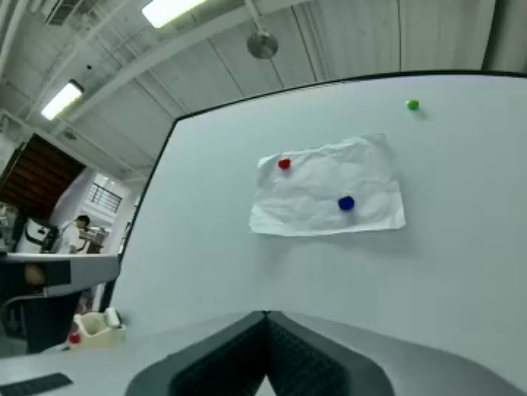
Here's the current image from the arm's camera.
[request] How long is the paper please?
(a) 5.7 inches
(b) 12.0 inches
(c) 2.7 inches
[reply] b
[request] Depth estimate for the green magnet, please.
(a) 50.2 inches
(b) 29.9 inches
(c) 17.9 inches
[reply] c
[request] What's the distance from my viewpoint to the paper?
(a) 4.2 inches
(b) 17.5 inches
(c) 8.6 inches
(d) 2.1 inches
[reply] b
